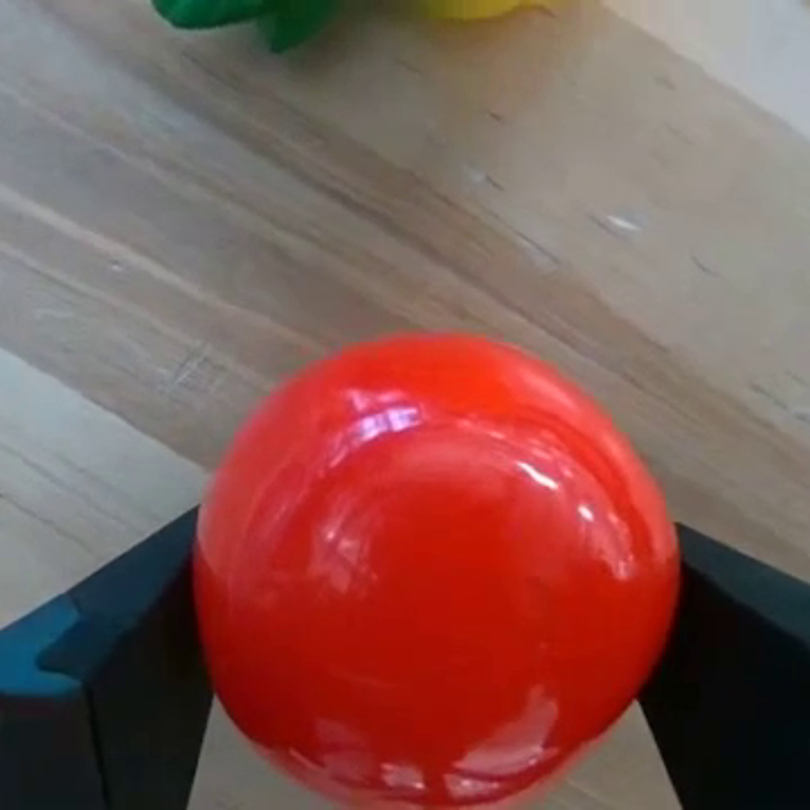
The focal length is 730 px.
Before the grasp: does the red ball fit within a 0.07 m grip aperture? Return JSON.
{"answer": true}
